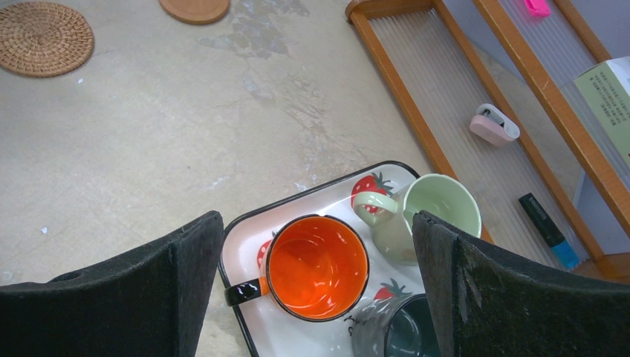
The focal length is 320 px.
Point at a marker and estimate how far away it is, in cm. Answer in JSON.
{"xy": [545, 226], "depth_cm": 42.1}
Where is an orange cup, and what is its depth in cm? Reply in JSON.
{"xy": [316, 265], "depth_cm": 34.0}
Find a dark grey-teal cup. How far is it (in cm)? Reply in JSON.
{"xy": [390, 321], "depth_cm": 27.0}
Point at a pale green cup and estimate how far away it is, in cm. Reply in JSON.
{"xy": [436, 193], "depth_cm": 34.2}
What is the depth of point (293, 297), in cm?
32.8
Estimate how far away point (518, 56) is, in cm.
32.4
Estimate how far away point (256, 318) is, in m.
0.318
